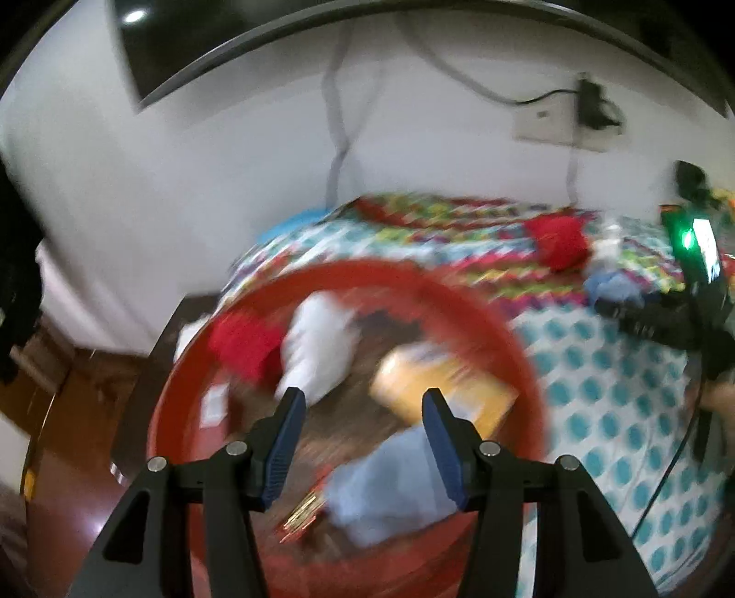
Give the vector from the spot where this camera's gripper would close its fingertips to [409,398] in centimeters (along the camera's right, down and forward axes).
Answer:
(3.1, 1.7, 4.3)

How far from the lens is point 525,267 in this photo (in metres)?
0.288

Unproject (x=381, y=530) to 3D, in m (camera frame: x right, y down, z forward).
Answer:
(0.011, 0.117, 0.123)

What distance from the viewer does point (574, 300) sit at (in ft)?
0.793

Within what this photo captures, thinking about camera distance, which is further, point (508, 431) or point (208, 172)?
point (208, 172)

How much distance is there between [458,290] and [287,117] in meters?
0.346

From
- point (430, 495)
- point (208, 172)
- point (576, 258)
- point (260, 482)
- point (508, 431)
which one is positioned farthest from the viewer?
point (208, 172)

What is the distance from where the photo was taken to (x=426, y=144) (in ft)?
1.125

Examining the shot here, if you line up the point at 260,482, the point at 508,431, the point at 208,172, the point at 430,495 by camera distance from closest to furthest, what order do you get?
the point at 260,482, the point at 430,495, the point at 508,431, the point at 208,172

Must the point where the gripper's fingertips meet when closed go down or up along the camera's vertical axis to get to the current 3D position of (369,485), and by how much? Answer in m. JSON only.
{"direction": "down", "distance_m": 0.061}

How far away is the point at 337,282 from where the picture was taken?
309 millimetres

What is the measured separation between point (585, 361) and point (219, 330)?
0.345 m

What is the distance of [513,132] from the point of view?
29.7 cm

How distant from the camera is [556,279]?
0.266 meters

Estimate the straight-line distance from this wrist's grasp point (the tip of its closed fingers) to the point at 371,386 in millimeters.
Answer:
103

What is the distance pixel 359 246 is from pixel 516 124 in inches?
11.56

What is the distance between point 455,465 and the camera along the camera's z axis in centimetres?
7.2

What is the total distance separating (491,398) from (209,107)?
0.533m

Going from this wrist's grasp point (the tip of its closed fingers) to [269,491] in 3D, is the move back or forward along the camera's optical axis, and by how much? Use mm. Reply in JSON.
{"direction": "back", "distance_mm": 65}

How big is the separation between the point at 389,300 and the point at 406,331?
0.147 feet

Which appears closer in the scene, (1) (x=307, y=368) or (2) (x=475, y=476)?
(2) (x=475, y=476)

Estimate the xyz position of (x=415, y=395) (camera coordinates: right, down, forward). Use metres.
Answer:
(0.033, 0.050, 0.172)

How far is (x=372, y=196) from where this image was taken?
0.376 meters

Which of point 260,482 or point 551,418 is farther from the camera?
point 551,418

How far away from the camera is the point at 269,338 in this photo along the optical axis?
22.7cm

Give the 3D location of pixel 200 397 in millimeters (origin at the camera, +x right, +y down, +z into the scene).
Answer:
(-169, 84, 251)

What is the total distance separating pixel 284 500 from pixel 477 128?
0.477m
